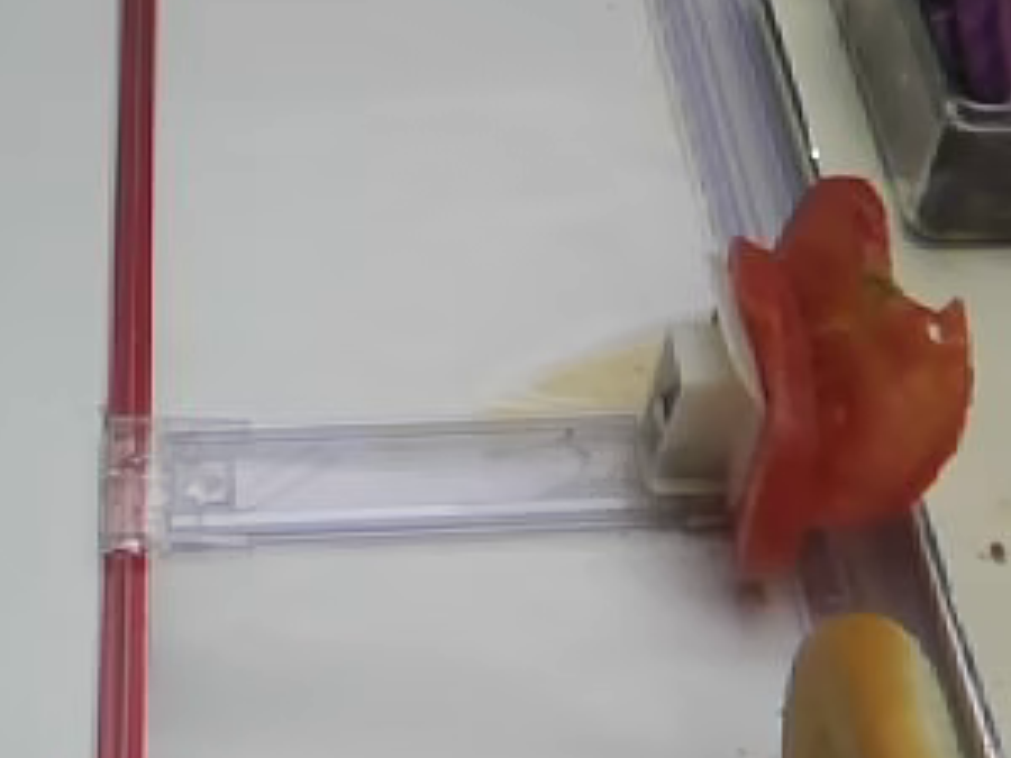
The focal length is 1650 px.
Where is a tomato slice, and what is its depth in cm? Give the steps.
Location: (780, 496)
Endpoints: (772, 253), (780, 573)
Size in pixels = √((780 - 772)² + (573 - 253)²) = 320 px
Physical size ≈ 7.5 cm
Distance = focal length × physical size / size in pixels = 1650 × 7.5 / 320 = 38.7 cm
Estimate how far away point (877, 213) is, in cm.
38.3
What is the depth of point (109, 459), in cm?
41.3
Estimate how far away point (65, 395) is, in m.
0.424
